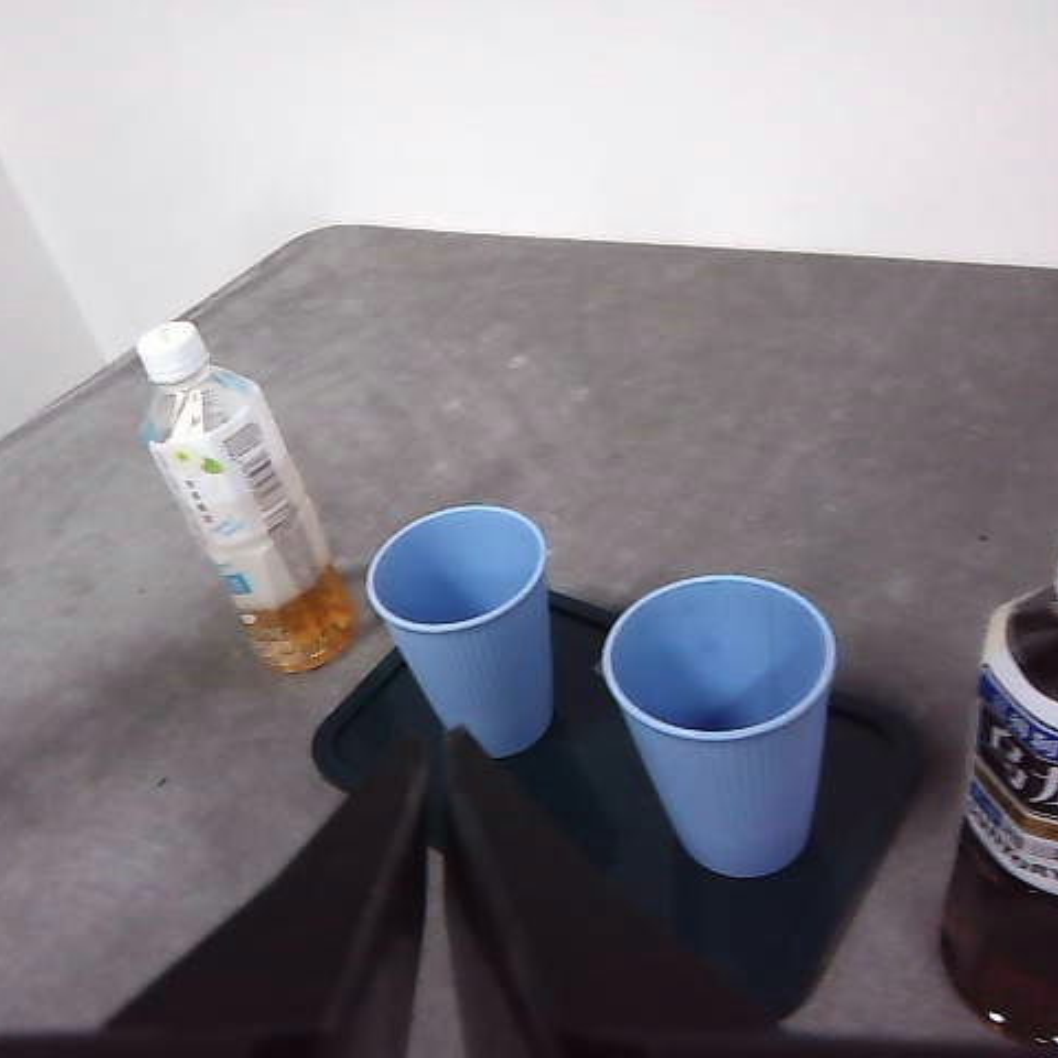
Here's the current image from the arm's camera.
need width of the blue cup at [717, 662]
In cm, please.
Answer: 7.6
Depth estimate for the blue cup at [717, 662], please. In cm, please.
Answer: 42.3
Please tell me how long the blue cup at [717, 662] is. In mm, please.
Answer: 119
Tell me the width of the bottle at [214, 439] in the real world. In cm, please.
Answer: 6.0
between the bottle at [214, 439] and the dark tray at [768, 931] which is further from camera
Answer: bottle
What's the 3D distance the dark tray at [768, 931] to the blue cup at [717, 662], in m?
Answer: 0.107
